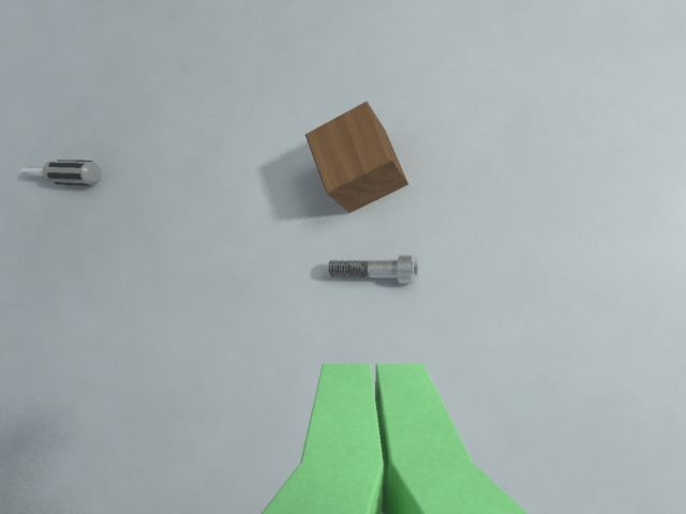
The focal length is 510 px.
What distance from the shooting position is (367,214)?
35.7cm

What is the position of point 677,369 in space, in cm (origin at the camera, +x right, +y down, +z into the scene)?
(18.0, 6.1, 27.3)

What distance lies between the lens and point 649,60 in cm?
31.2

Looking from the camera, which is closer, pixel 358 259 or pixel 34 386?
pixel 358 259

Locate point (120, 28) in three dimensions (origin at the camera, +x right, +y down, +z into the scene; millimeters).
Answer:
(-214, -220, 489)

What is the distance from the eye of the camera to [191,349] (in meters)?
0.39

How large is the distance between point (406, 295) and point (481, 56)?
6.81 inches

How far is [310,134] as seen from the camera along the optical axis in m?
0.33

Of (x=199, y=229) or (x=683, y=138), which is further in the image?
(x=199, y=229)

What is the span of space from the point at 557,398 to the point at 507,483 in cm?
5.6

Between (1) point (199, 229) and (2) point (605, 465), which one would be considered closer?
(2) point (605, 465)

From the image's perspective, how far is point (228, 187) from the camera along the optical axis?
40.4 centimetres

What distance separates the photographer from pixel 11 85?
0.53 m

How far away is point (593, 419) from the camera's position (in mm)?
282

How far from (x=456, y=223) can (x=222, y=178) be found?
7.52 inches

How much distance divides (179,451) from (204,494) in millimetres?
36

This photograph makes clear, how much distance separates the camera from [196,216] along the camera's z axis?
409 mm
